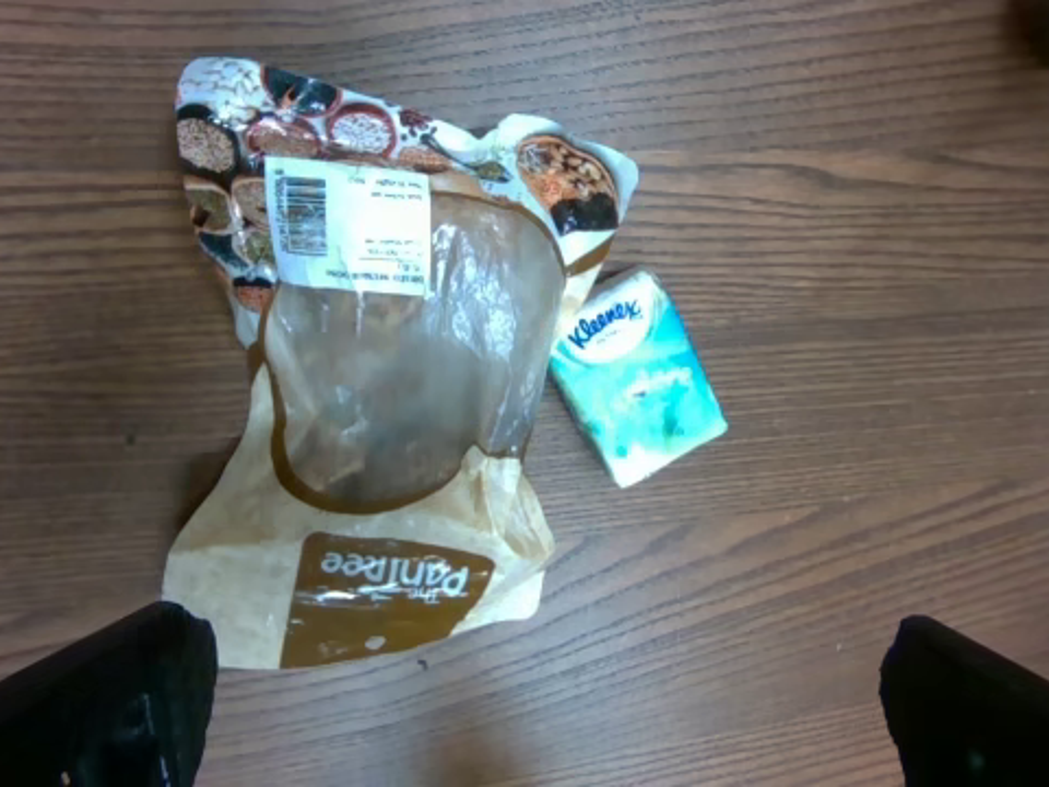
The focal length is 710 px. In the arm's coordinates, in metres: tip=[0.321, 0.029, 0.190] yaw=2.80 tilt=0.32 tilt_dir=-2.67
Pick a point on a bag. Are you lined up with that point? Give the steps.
Bag: pixel (405, 239)
Where the gripper would land: (440, 393)
Offset right in the image ≈ -0.010 m
Offset up in the image ≈ 0.053 m
Image right, in the arm's axes = (cos(yaw), sin(yaw)) = (cos(2.80), sin(2.80)) = (-0.942, 0.335)
Image up, in the arm's axes = (-sin(yaw), cos(yaw)) = (-0.335, -0.942)
Move = offset right · image right + offset up · image up = -0.010 · (-0.942, 0.335) + 0.053 · (-0.335, -0.942) = (-0.008, -0.053) m
Target = tip + move = (0.321, 0.029) + (-0.008, -0.053) = (0.313, -0.024) m
Length of the move = √((-0.008)² + (-0.053)²) = 0.054 m
Lined up (within 0.02 m)? 0.054 ≥ 0.02, so no
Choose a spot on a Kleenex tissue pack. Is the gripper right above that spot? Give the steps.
Kleenex tissue pack: pixel (623, 363)
Where the gripper would land: (440, 393)
Offset right in the image ≈ 0.072 m
Offset up in the image ≈ 0.006 m
Image right, in the arm's axes = (cos(yaw), sin(yaw)) = (cos(2.80), sin(2.80)) = (-0.942, 0.335)
Image up, in the arm's axes = (-sin(yaw), cos(yaw)) = (-0.335, -0.942)
Move = offset right · image right + offset up · image up = 0.072 · (-0.942, 0.335) + 0.006 · (-0.335, -0.942) = (-0.070, 0.018) m
Target = tip + move = (0.321, 0.029) + (-0.070, 0.018) = (0.251, 0.047) m
Length of the move = √((-0.070)² + 0.018²) = 0.072 m
Lined up (within 0.02 m)? 0.072 ≥ 0.02, so no
